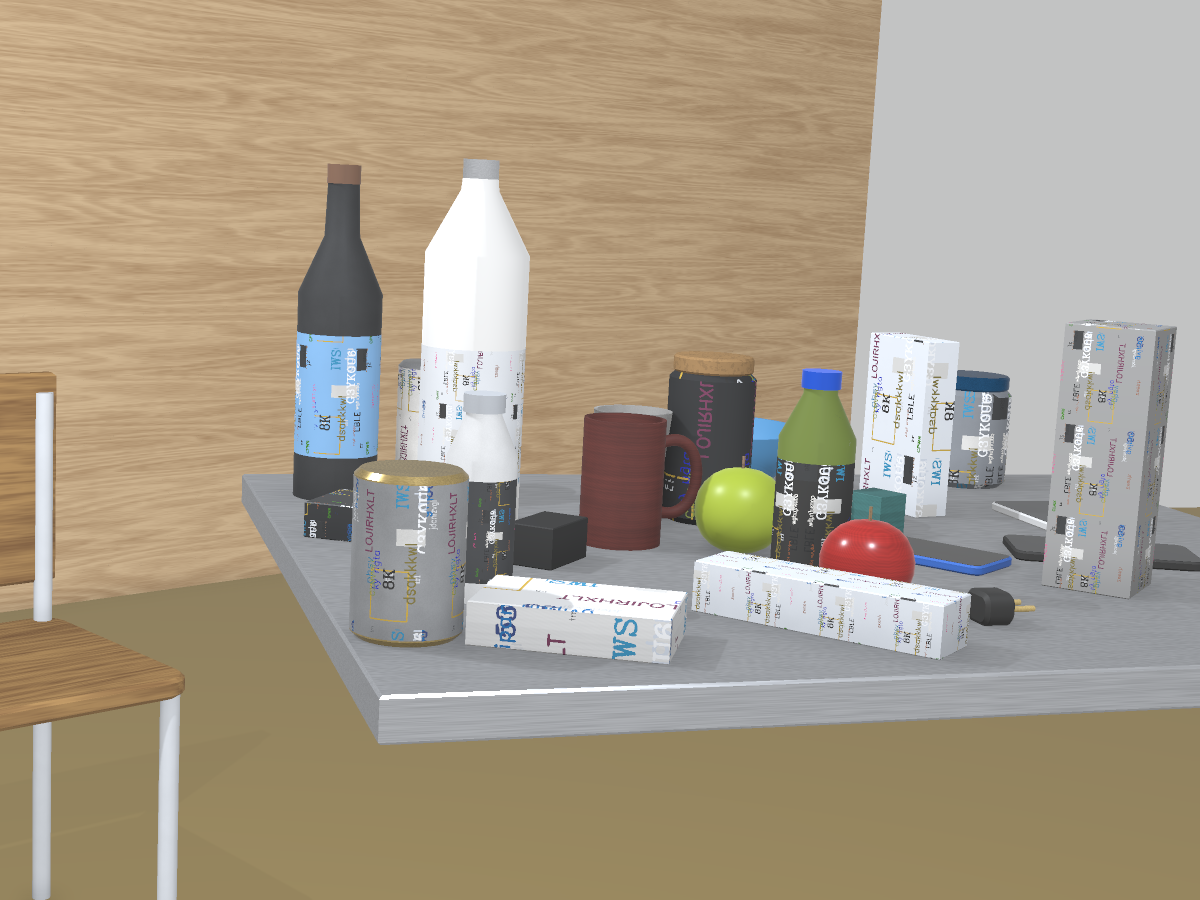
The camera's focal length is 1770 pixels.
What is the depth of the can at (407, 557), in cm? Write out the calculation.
Physical span: about 11.9 cm
Opposite edges: (405, 646), (411, 460)
Span in the image = sqrt((411 - 405)^2 + (646 - 460)^2) = 186 px
Depth = focal length * physical span / span in the image = 1770 * 11.9 / 186 = 113.2 cm
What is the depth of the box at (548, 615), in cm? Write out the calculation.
Physical span: about 14.2 cm
Opposite edges: (467, 608), (685, 629)
Span in the image = sqrt((685 - 467)^2 + (629 - 608)^2) = 219 px
Depth = focal length * physical span / span in the image = 1770 * 14.2 / 219 = 114.8 cm
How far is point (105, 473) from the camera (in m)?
4.75
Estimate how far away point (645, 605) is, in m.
1.15
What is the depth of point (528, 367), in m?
5.77
